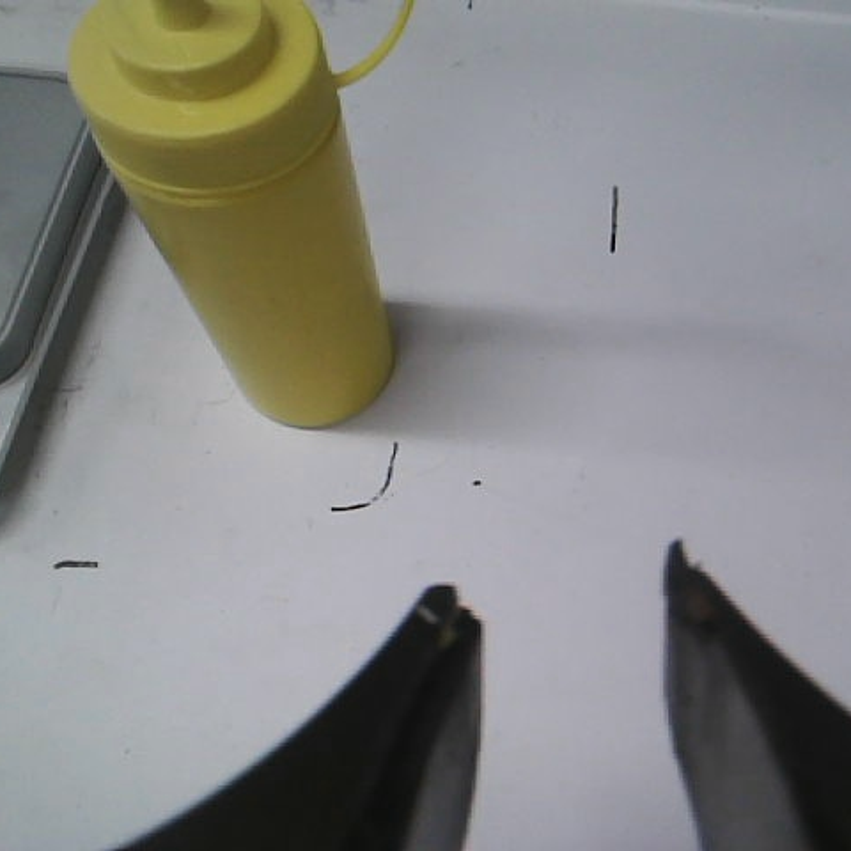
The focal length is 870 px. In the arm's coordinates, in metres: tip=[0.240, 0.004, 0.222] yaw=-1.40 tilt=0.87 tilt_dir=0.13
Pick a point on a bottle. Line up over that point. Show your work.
Bottle: at (206, 96)
Spot straight below the gripper: (551, 796)
Error right in the image ≈ -0.084 m
Error up in the image ≈ 0.139 m
Image right, in the arm's axes = (cos(yaw), sin(yaw)) = (cos(-1.40), sin(-1.40)) = (0.170, -0.985)
Image up, in the arm's axes = (-sin(yaw), cos(yaw)) = (0.985, 0.170)
Move = error right × image right + error up × image up = -0.084 × (0.170, -0.985) + 0.139 × (0.985, 0.170) = (0.123, 0.106) m
Target = tip + move = (0.240, 0.004) + (0.123, 0.106) = (0.363, 0.110) m
Distance to move = √(0.123² + 0.106²) = 0.162 m
Lined up to begin with (within 0.02 m)? 0.162 ≥ 0.02, so no
